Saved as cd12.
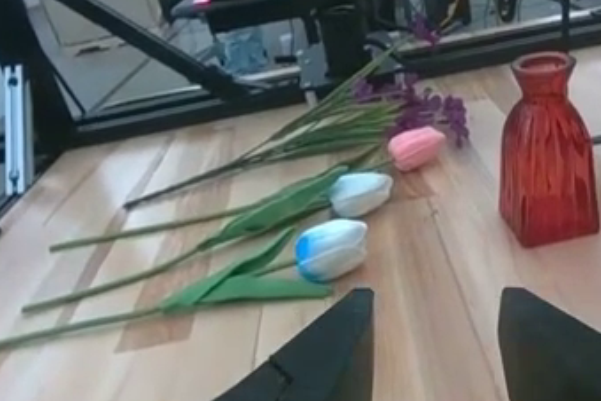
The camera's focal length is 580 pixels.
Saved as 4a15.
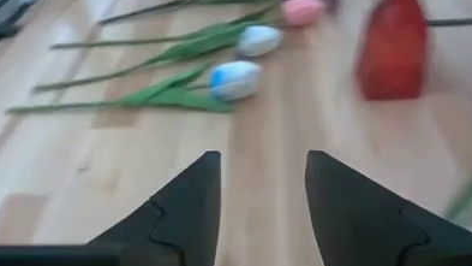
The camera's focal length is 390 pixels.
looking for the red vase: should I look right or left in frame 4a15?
Right.

